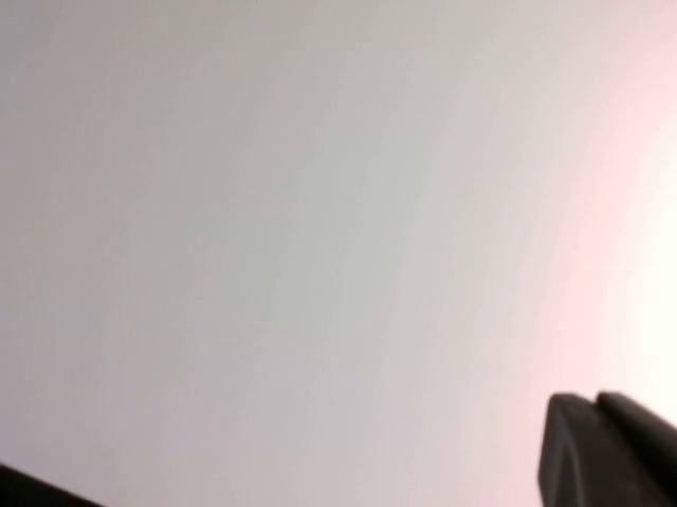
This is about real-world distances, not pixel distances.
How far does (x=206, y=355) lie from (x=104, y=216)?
138 millimetres

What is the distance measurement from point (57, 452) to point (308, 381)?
0.207 m

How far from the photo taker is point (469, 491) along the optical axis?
1.711ft

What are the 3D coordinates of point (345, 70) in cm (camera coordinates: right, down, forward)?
(1.2, -15.2, 51.0)

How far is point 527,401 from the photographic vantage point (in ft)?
1.707

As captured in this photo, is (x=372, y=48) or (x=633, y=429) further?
(x=372, y=48)

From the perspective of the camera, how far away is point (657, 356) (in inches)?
20.49

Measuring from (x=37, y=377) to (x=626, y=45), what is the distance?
0.537m

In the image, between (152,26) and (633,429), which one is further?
(152,26)

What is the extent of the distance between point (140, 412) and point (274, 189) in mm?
209

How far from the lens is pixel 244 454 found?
516 millimetres

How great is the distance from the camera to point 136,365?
513 mm

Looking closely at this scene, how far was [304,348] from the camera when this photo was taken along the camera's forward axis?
1.689 feet

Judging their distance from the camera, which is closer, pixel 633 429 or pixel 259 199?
pixel 633 429

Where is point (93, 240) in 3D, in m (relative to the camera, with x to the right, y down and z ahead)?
(-0.188, -0.016, 0.512)

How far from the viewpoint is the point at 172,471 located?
51.5 cm

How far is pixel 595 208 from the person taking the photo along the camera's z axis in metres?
0.516

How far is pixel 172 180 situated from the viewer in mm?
512

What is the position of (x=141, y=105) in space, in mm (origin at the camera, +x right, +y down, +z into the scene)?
(-150, -124, 510)

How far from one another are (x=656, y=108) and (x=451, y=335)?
0.799 feet

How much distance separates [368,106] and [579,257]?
0.683ft
